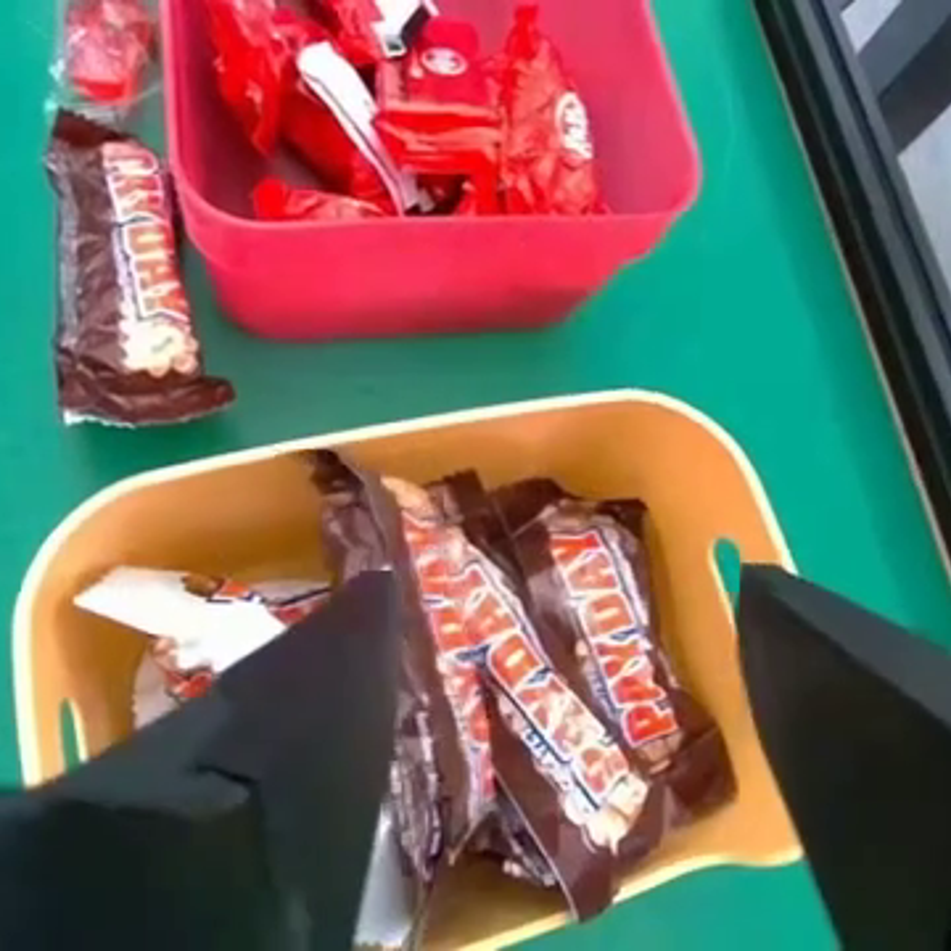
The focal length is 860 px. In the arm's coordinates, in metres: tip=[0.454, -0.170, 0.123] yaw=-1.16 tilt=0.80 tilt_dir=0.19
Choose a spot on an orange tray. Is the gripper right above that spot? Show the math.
Orange tray: at (67, 622)
Spot straight below the gripper: (458, 705)
Error right in the image ≈ -0.076 m
Error up in the image ≈ 0.013 m
Image right, in the arm's axes = (cos(yaw), sin(yaw)) = (cos(-1.16), sin(-1.16)) = (0.399, -0.917)
Image up, in the arm's axes = (-sin(yaw), cos(yaw)) = (0.917, 0.399)
Move = error right · image right + error up · image up = -0.076 · (0.399, -0.917) + 0.013 · (0.917, 0.399) = (-0.018, 0.075) m
New position = tip + move = (0.454, -0.170) + (-0.018, 0.075) = (0.436, -0.095) m
Distance to move = √((-0.018)² + 0.075²) = 0.077 m
Lined up (within 0.02 m)? 0.077 ≥ 0.02, so no
